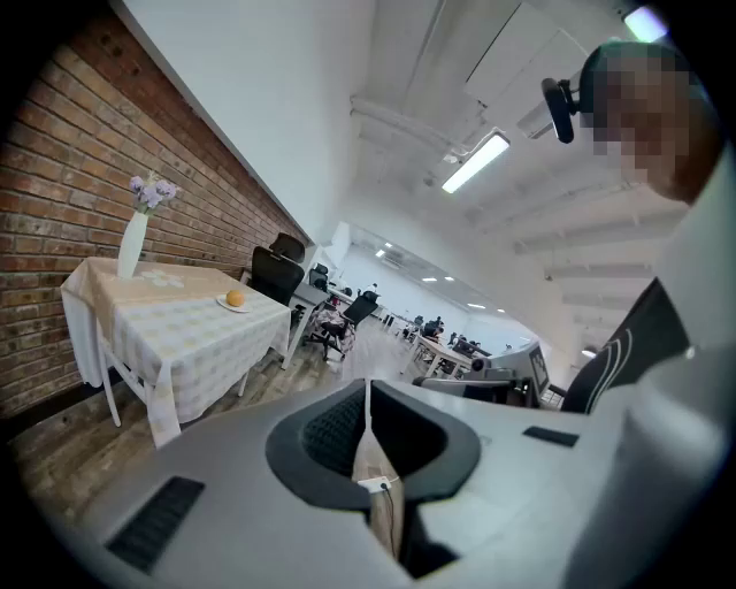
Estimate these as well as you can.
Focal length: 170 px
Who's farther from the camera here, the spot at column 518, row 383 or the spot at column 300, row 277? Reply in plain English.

Farther: the spot at column 300, row 277

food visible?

yes

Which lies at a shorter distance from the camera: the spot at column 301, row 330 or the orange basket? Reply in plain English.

I don't see an orange basket.

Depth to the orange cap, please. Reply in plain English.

The camera can't see the orange cap from here.

